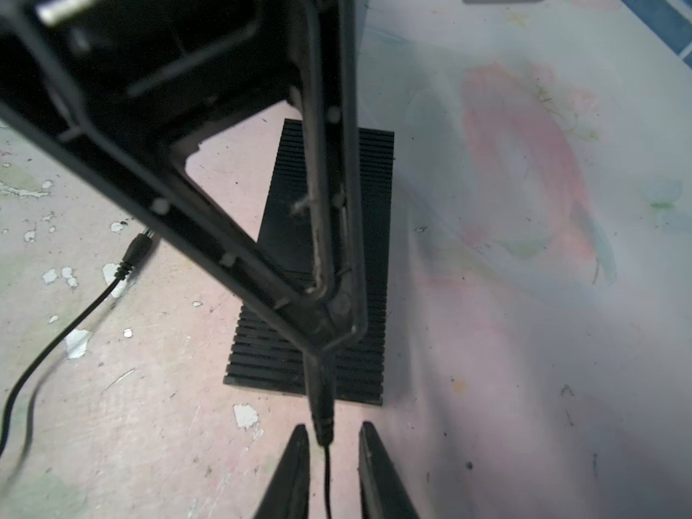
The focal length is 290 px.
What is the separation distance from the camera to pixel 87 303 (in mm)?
150

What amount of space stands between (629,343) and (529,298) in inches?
2.20

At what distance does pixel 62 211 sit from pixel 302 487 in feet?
0.68

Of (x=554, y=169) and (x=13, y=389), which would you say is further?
(x=554, y=169)

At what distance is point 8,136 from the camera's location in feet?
0.62

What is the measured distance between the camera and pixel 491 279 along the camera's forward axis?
0.18 m

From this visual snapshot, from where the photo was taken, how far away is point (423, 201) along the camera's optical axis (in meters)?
0.20

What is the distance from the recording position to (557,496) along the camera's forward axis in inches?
5.34

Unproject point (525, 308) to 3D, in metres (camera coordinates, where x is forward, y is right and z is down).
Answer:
(0.171, 0.101, 0.026)

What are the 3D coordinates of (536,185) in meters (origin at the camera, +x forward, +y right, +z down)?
(0.208, 0.128, -0.047)

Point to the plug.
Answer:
(322, 404)

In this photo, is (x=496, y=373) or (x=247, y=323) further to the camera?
(x=496, y=373)

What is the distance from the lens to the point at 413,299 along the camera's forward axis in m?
0.17

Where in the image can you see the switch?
[312, 270]

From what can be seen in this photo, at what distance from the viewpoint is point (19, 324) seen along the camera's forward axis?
0.14 metres

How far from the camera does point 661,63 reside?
0.28m

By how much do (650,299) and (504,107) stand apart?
154mm

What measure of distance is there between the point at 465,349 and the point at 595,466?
2.92 inches
